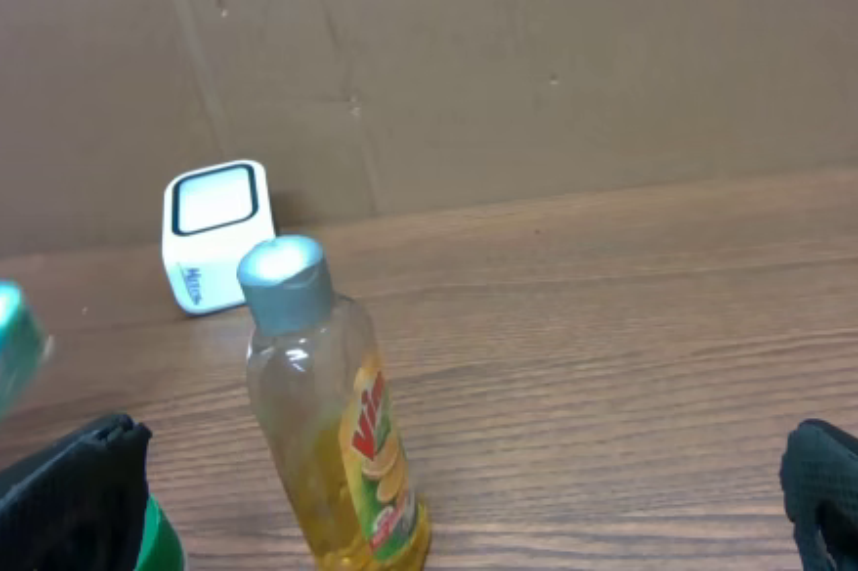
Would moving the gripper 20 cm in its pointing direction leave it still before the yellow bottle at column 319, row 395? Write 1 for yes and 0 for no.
0
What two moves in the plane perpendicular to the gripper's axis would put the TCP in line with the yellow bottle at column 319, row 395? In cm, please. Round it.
Move the gripper 6 cm left and 8 cm down.
